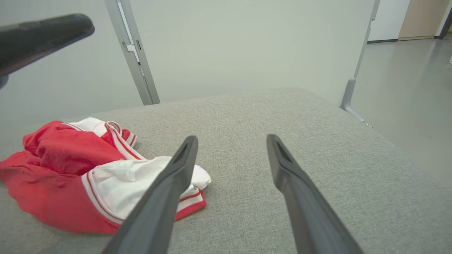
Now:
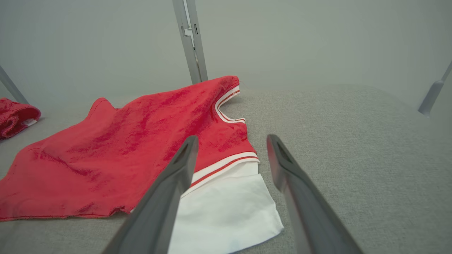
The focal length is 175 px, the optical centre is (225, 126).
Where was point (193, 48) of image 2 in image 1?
[138, 63]
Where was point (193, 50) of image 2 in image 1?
[138, 65]
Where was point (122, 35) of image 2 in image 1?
[55, 52]
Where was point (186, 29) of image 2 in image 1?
[128, 45]
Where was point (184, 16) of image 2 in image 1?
[124, 32]
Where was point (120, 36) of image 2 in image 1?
[53, 54]
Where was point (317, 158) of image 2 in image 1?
[253, 149]
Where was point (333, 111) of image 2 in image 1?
[265, 110]
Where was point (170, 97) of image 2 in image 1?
moved
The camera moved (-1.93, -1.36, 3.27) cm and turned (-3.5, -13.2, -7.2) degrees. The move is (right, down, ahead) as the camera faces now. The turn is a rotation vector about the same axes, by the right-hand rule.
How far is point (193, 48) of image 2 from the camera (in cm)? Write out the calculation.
Same point in image 1: (138, 63)
Lens distortion: small
Without the rotation = (138, 63) rotated by (3.5, 13.2, 7.2) degrees = (191, 49)
Parallax in x = 191 − 193 = -2 px, too small to triangulate
Depth by eye ≈ 70.2 cm
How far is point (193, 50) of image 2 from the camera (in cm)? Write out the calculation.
Same point in image 1: (138, 65)
Lens distortion: small
Without the rotation = (138, 65) rotated by (3.5, 13.2, 7.2) degrees = (191, 50)
Parallax in x = 191 − 193 = -2 px, too small to triangulate
Depth by eye ≈ 70.6 cm
